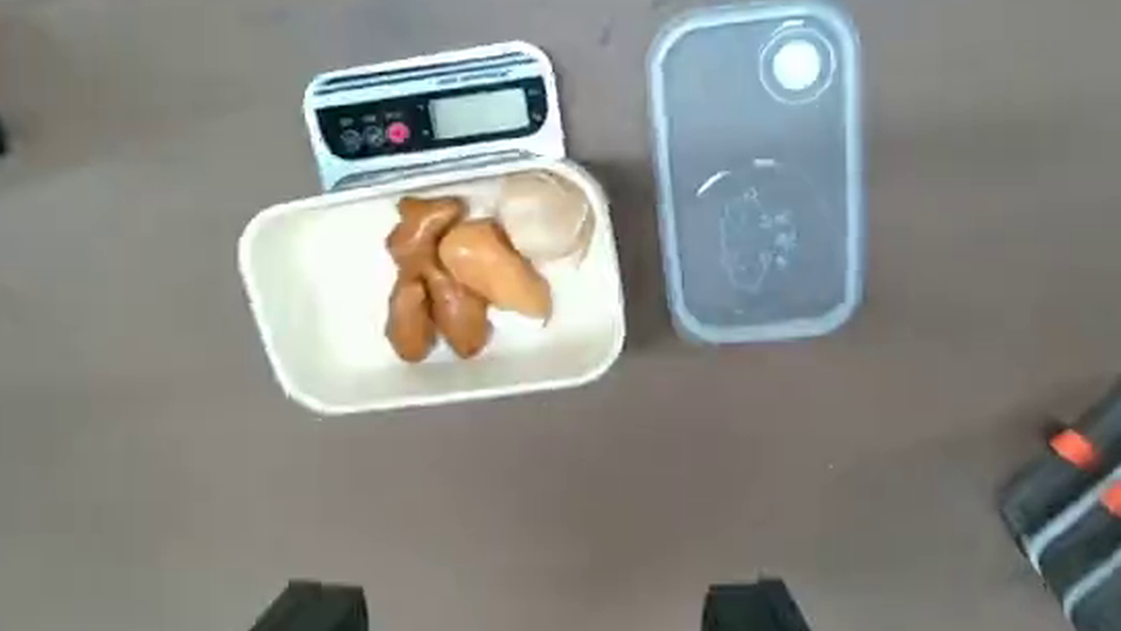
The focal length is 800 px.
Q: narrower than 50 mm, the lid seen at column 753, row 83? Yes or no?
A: no
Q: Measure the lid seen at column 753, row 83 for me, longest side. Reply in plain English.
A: I'd put the lid seen at column 753, row 83 at 193 mm.
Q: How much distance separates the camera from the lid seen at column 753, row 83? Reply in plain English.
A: Close to 441 mm.
